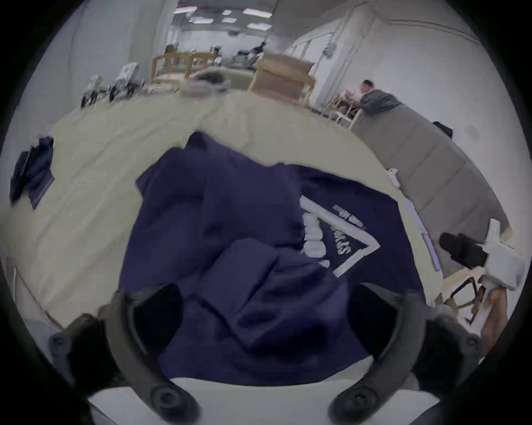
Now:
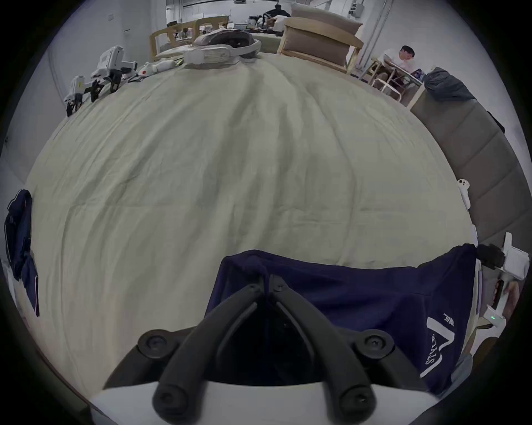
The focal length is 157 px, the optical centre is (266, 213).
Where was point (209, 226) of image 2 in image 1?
[183, 143]
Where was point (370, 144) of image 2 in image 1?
[274, 131]
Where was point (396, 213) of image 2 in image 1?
[279, 153]
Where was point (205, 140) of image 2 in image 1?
[187, 123]
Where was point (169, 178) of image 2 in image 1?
[170, 132]
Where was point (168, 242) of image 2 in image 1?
[166, 146]
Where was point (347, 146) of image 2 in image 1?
[256, 130]
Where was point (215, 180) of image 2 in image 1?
[189, 133]
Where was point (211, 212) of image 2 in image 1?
[185, 140]
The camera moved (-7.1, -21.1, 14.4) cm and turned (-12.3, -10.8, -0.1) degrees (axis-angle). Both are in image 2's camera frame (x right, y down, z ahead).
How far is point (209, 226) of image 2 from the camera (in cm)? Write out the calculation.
In image 1: (183, 143)
Lens distortion: too large to triangulate
Estimated depth ≈ 11.9 cm
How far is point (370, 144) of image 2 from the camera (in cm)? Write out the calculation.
In image 1: (274, 131)
Lens distortion: too large to triangulate
Estimated depth ≈ 20.5 cm
